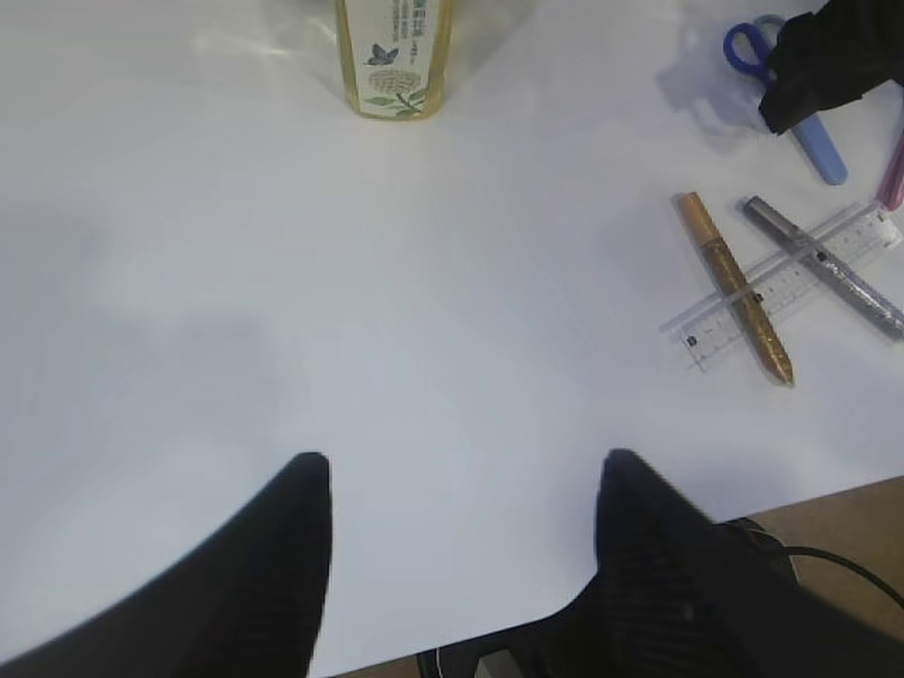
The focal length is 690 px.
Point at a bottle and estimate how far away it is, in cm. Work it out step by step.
Location: (397, 52)
Endpoints: (341, 60), (448, 60)
Size in pixels = 448 − 341 = 107 px
True size ≈ 5.7 cm
Distance from the camera = focal length × true size ÷ size in pixels = 690 × 5.7 ÷ 107 = 36.8 cm
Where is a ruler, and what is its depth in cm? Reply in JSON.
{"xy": [784, 283], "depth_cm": 42.9}
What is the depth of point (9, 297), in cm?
38.5
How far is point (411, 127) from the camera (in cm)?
42.8
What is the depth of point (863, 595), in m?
1.171
